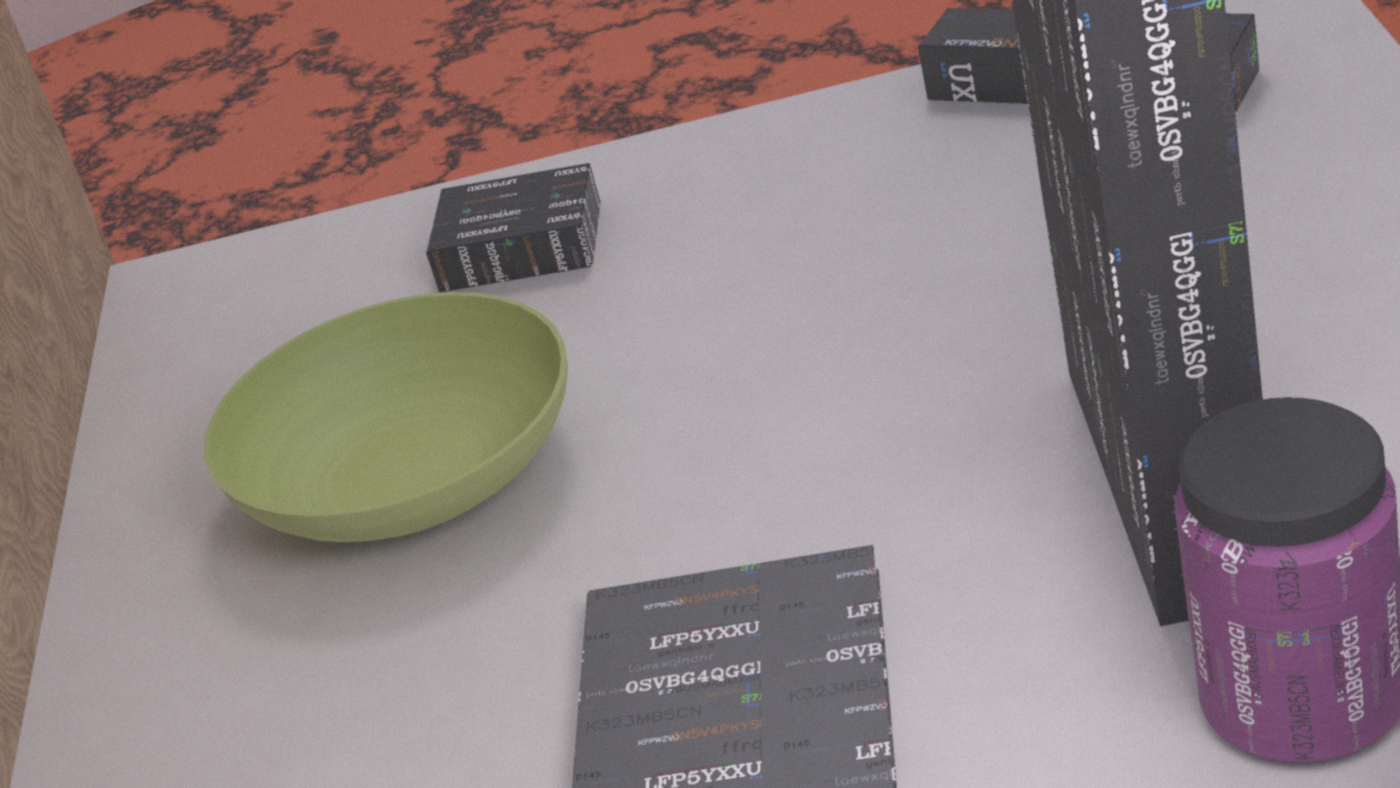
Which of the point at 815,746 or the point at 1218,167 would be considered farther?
the point at 815,746

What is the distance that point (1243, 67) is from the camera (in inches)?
50.46

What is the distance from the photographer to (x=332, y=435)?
3.918 ft

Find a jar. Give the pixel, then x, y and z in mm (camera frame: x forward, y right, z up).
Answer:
(1292, 578), at (822, 208, -65)

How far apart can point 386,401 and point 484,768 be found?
0.940ft

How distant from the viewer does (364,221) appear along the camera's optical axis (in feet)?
4.569

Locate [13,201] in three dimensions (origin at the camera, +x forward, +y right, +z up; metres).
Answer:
(1.251, -0.367, 0.103)

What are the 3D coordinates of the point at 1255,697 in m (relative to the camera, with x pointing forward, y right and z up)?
(0.862, 0.205, -0.112)

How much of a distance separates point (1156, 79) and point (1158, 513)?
19.1 cm

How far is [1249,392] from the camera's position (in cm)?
89.5

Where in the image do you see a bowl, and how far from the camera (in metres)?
(389,416), 1.203 metres

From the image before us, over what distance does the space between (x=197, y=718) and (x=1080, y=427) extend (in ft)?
1.383

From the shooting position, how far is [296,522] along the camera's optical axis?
1.077 metres

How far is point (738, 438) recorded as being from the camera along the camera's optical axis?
1.130m

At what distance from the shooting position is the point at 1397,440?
1023 millimetres

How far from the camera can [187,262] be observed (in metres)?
1.398

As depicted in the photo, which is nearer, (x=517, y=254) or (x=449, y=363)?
(x=449, y=363)

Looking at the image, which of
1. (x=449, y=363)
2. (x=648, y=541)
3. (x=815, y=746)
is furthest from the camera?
(x=449, y=363)

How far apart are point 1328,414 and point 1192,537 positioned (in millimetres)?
68
